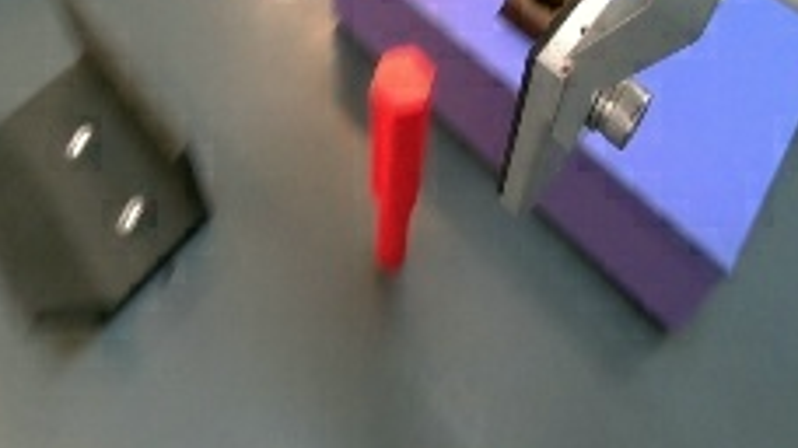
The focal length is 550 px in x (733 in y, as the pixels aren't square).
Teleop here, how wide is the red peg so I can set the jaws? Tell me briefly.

Around 0.019 meters, I'd say.

